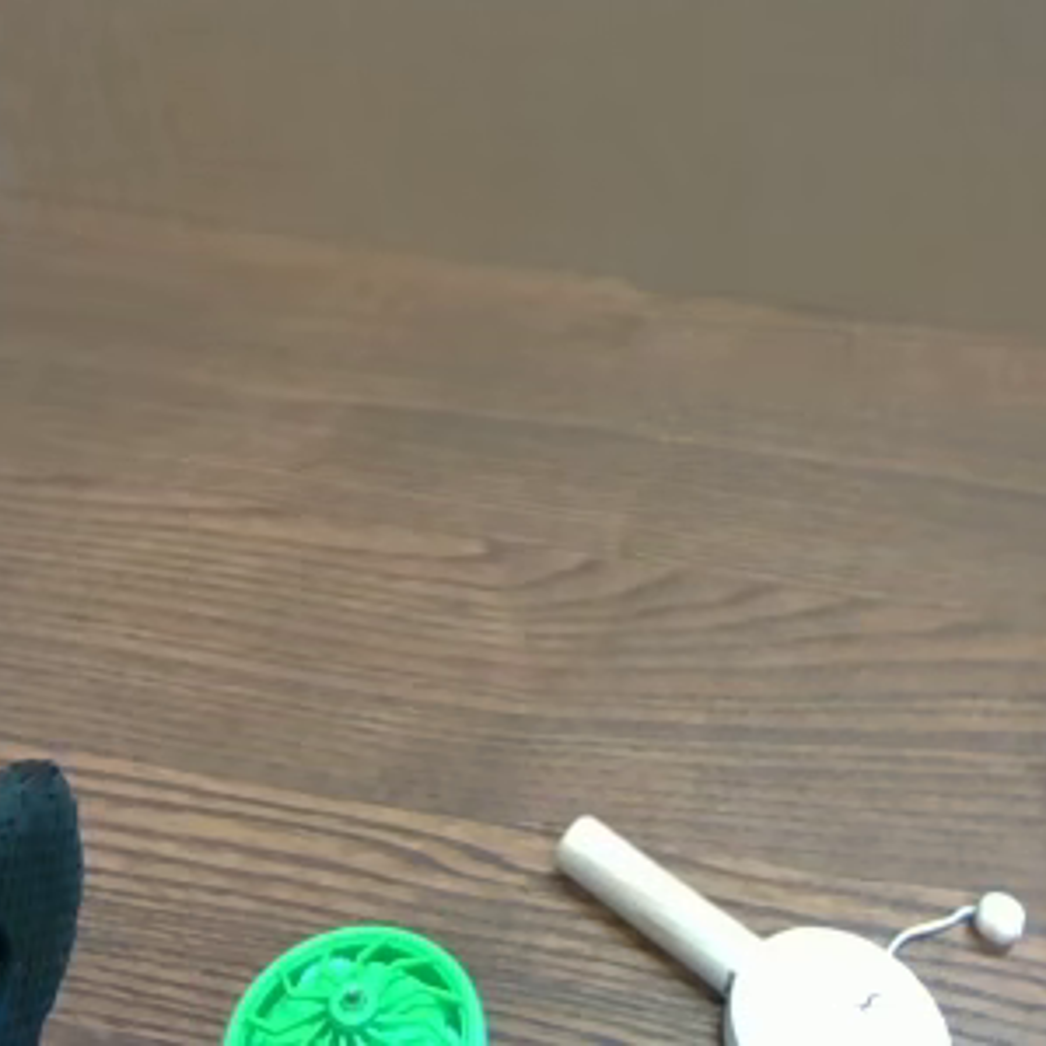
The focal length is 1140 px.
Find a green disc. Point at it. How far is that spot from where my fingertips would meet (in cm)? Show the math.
Where the fingertips would meet: at (629, 822), depth ≈ 9.5 cm
Green disc: at (369, 988), depth ≈ 23.3 cm
Forward = object depth - fingertip depth = 23.3 - 9.5 = 13.8 cm
Right of the fingertips ≈ -5.5 cm
Down from the fingertips ≈ 8.3 cm
Total distance = √(forward² + right² + down²) = √(13.8² + (-5.5)² + 8.3²) = 17.0 cm
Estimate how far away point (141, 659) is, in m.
0.339
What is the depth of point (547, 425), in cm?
48.2
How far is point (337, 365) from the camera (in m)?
0.508
